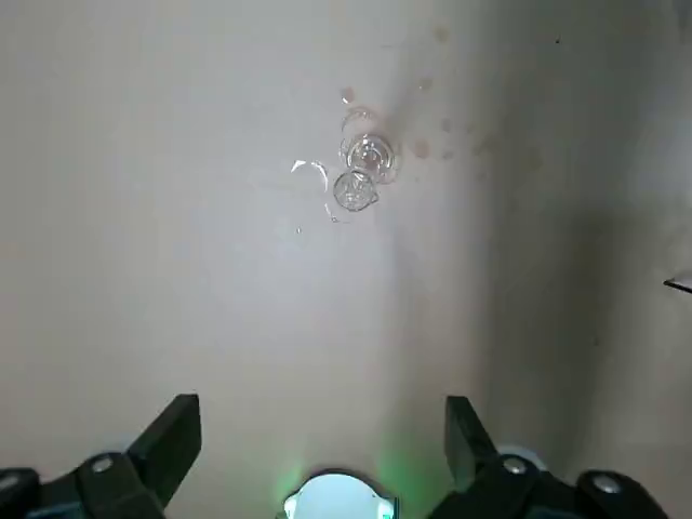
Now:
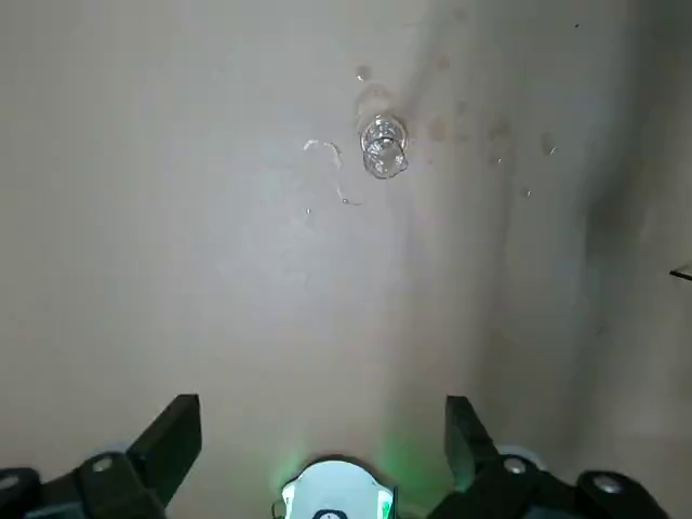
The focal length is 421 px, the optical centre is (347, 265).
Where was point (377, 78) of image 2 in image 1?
[362, 99]
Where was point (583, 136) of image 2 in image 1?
[568, 150]
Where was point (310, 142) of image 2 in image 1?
[298, 163]
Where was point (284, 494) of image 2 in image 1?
[286, 507]
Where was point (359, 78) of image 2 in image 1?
[344, 100]
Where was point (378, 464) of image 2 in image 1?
[379, 476]
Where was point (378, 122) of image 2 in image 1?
[365, 142]
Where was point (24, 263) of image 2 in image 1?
[27, 285]
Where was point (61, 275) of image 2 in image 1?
[62, 296]
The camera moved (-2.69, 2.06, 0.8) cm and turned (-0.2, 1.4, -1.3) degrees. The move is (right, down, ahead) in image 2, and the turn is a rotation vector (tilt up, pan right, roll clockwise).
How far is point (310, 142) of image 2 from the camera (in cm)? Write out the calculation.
In image 1: (298, 163)
Lens distortion: small
Without the rotation = (298, 163) rotated by (0.2, -1.4, 1.3) degrees = (290, 160)
Shift in x = 290 - 310 = -20 px
Pixels from centre = 290 - 347 = -57 px
Depth = (focal length * move right - pixels from centre * move ahead) / shift = (421 * (-2.69) - (-57) * 0.8) / (-20) = (-1132.49 - (-45.6)) / (-20) = -1086.89 / (-20) = 54.3 cm
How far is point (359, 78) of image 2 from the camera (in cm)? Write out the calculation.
In image 1: (344, 100)
Lens distortion: small
Without the rotation = (344, 100) rotated by (0.2, -1.4, 1.3) degrees = (337, 98)
Shift in x = 337 - 359 = -22 px
Pixels from centre = 337 - 347 = -10 px
Depth = (focal length * move right - pixels from centre * move ahead) / shift = (421 * (-2.69) - (-10) * 0.8) / (-22) = (-1132.49 - (-8)) / (-22) = -1124.49 / (-22) = 51.1 cm
